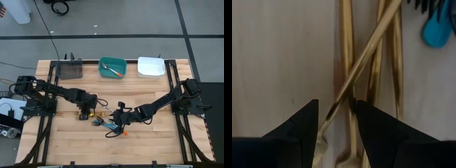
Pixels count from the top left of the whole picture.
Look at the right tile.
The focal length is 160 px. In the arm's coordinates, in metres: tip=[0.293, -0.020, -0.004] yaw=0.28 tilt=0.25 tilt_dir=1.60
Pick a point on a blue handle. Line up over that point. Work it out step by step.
Blue handle: pixel (437, 27)
Going straight down, the gripper lands at: (339, 106)
Error right in the picture ~ 0.070 m
Error up in the picture ~ 0.056 m
Picture right, in the arm's axes = (cos(yaw), sin(yaw)) = (cos(0.28), sin(0.28)) = (0.961, 0.276)
Picture up, in the arm's axes = (-sin(yaw), cos(yaw)) = (-0.276, 0.961)
Move = error right * picture right + error up * picture up = 0.070 * (0.961, 0.276) + 0.056 * (-0.276, 0.961) = (0.052, 0.073) m
Target = tip + move = (0.293, -0.020) + (0.052, 0.073) = (0.345, 0.053) m
Length of the move = sqrt(0.052**2 + 0.073**2) = 0.090 m
Already lined up (within 0.02 m)? 0.090 >= 0.02, so no
